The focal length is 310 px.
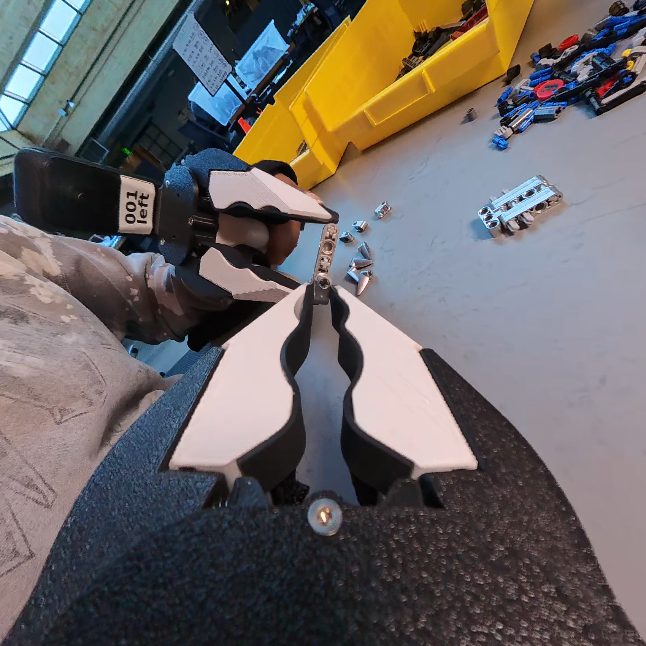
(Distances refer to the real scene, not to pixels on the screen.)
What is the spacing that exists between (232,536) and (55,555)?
0.03m

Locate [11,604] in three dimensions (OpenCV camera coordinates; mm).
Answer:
(-166, 150, 167)

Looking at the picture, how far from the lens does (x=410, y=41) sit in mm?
484

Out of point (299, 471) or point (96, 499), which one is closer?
point (96, 499)

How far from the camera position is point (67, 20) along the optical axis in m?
4.84

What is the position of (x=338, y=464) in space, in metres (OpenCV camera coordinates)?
(0.010, 0.082, 0.179)

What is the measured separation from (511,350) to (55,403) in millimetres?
310

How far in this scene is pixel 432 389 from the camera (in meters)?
0.08

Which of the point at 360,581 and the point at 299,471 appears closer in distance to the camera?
the point at 360,581

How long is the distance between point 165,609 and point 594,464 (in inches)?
5.31

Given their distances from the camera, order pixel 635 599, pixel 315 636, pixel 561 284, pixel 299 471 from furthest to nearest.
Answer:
pixel 299 471 → pixel 561 284 → pixel 635 599 → pixel 315 636

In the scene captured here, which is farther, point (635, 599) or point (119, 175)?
point (119, 175)

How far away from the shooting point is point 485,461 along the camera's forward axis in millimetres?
65

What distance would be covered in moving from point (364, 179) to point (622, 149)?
0.25 metres

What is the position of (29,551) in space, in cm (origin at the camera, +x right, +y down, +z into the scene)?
(-17.0, 13.3, 18.1)

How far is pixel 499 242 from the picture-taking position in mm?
186

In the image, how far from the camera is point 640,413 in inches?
4.19

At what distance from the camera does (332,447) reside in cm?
18.9

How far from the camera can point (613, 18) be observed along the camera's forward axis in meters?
0.21

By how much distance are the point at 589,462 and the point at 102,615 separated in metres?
0.14

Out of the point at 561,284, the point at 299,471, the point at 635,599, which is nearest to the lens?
the point at 635,599

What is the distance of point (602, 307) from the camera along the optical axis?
131 mm

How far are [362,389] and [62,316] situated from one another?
34.0cm
